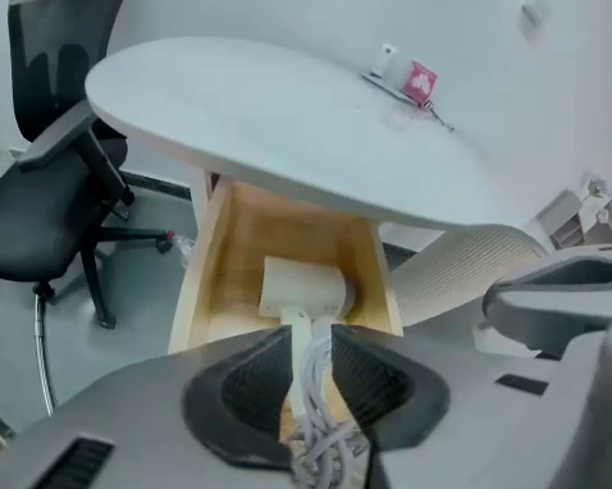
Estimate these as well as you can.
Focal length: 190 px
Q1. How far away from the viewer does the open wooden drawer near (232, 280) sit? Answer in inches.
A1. 10.2

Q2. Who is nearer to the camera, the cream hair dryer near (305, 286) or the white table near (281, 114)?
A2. white table

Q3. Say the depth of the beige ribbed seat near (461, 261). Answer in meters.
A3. 0.532

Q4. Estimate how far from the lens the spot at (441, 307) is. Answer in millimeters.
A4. 656

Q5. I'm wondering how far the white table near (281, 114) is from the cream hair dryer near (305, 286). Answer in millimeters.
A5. 172

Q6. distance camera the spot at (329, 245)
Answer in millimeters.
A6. 331

